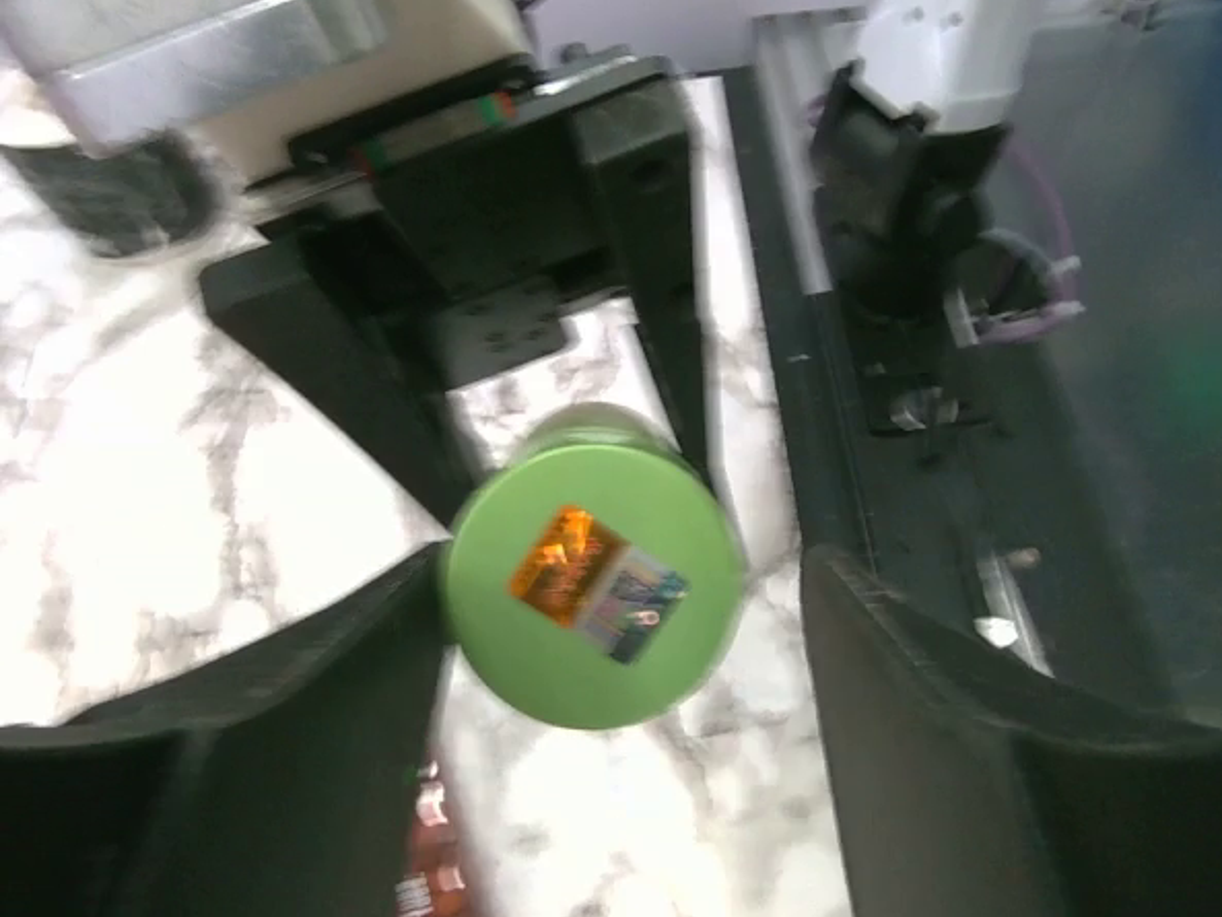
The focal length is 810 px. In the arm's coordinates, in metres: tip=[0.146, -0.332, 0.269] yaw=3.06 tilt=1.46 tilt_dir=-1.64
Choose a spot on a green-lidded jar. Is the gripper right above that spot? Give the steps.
Green-lidded jar: at (592, 569)
Going straight down, the gripper lands at: (630, 566)
Offset right in the image: about -0.004 m
Offset up in the image: about -0.007 m
Image right, in the arm's axes = (cos(yaw), sin(yaw)) = (cos(3.06), sin(3.06)) = (-0.997, 0.082)
Image up, in the arm's axes = (-sin(yaw), cos(yaw)) = (-0.082, -0.997)
Move = offset right * image right + offset up * image up = -0.004 * (-0.997, 0.082) + (-0.007) * (-0.082, -0.997) = (0.005, 0.007) m
Goal = tip + move = (0.146, -0.332) + (0.005, 0.007) = (0.151, -0.325) m
Distance to move = sqrt(0.005^2 + 0.007^2) = 0.009 m
Lined up (within 0.02 m)? 0.009 < 0.02, so yes
